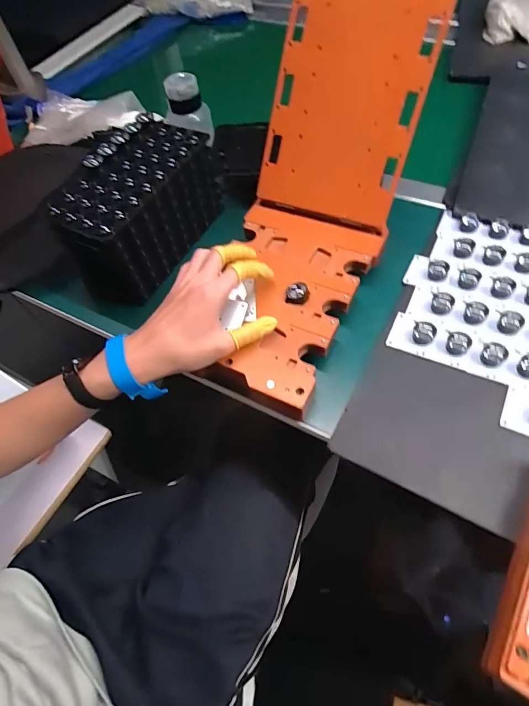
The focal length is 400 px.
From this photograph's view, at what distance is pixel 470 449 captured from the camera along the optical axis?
1.174 feet

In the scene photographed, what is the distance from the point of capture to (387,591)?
0.726 meters

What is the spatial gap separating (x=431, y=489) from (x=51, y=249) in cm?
52.3

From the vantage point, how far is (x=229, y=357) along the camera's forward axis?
1.284 ft

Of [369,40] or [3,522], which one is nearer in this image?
[369,40]

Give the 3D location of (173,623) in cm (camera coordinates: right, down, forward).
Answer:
(-9.4, 28.0, 41.4)

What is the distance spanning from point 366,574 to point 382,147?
2.350 ft

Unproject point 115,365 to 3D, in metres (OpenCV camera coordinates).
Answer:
(-0.138, 0.012, 0.370)

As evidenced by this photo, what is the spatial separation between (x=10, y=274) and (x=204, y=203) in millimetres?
270

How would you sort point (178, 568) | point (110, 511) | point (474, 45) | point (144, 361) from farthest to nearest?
point (474, 45) → point (110, 511) → point (178, 568) → point (144, 361)

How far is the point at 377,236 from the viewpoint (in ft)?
1.505

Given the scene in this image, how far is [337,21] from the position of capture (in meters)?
0.400

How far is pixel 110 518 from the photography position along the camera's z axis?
556 millimetres

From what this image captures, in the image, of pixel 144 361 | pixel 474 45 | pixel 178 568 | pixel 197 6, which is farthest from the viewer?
pixel 197 6

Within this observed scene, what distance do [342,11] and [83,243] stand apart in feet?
1.152

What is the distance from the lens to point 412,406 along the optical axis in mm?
387

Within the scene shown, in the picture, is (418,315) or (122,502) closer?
(418,315)

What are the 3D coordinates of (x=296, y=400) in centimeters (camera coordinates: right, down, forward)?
(2.9, 4.3, 36.8)

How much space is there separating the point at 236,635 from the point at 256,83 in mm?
1082

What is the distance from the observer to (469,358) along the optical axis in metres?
0.397

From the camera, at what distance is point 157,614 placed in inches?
16.58

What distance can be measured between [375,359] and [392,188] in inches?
7.33

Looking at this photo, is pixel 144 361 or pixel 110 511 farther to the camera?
pixel 110 511
